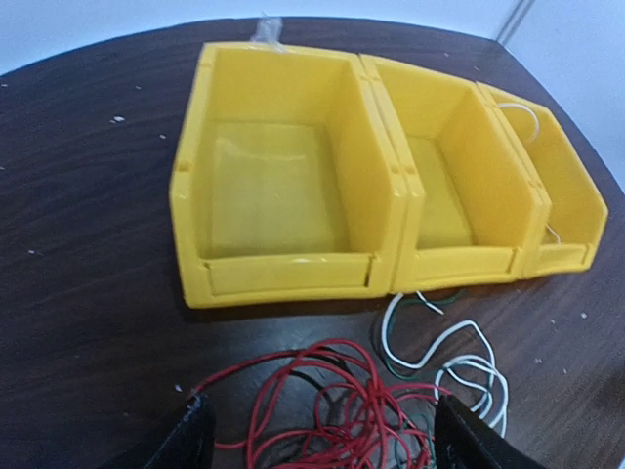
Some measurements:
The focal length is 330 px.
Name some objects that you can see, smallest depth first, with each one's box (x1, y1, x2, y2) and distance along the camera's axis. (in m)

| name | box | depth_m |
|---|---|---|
| clear plastic piece | [250, 16, 286, 52] | 0.200 |
| red cable | [193, 339, 449, 469] | 0.206 |
| dark green wire | [382, 289, 465, 382] | 0.208 |
| yellow plastic bin | [170, 43, 407, 308] | 0.253 |
| yellow plastic bin | [362, 56, 550, 292] | 0.269 |
| yellow plastic bin | [479, 84, 607, 277] | 0.274 |

